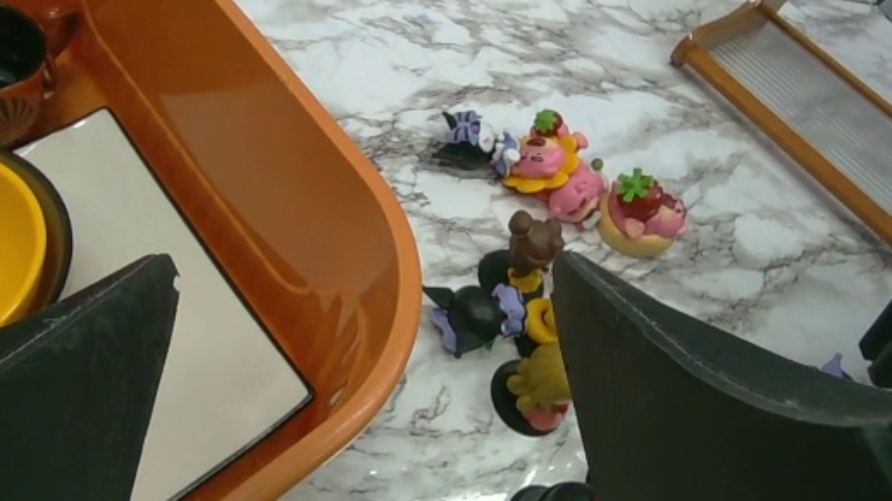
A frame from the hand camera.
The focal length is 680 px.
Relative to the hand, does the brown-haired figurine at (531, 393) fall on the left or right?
right
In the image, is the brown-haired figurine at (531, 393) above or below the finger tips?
below
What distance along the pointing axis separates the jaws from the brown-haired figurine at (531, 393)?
about 7 cm
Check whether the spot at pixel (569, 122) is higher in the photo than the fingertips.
yes
